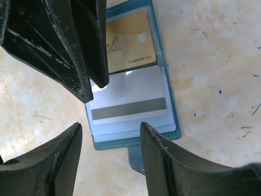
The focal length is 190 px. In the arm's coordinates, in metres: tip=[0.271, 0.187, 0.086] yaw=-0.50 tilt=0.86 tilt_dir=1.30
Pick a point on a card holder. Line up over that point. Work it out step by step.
Card holder: at (172, 109)
Going straight down, the gripper lands at: (127, 116)
Error right in the picture ~ 0.051 m
Error up in the picture ~ 0.009 m
Picture right, in the arm's axes = (cos(yaw), sin(yaw)) = (cos(-0.50), sin(-0.50)) = (0.878, -0.479)
Picture up, in the arm's axes = (-sin(yaw), cos(yaw)) = (0.479, 0.878)
Move = error right * picture right + error up * picture up = 0.051 * (0.878, -0.479) + 0.009 * (0.479, 0.878) = (0.049, -0.017) m
New position = tip + move = (0.271, 0.187) + (0.049, -0.017) = (0.320, 0.170) m
Length of the move = sqrt(0.049**2 + (-0.017)**2) = 0.052 m
Lined up before moving (within 0.02 m)? 0.052 >= 0.02, so no
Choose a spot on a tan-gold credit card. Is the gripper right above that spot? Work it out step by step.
Tan-gold credit card: at (132, 43)
Going straight down, the gripper lands at: (127, 116)
Error right in the picture ~ 0.005 m
Error up in the picture ~ 0.084 m
Picture right, in the arm's axes = (cos(yaw), sin(yaw)) = (cos(-0.50), sin(-0.50)) = (0.878, -0.479)
Picture up, in the arm's axes = (-sin(yaw), cos(yaw)) = (0.479, 0.878)
Move = error right * picture right + error up * picture up = 0.005 * (0.878, -0.479) + 0.084 * (0.479, 0.878) = (0.045, 0.071) m
New position = tip + move = (0.271, 0.187) + (0.045, 0.071) = (0.316, 0.258) m
Length of the move = sqrt(0.045**2 + 0.071**2) = 0.084 m
Lined up (within 0.02 m)? 0.084 >= 0.02, so no
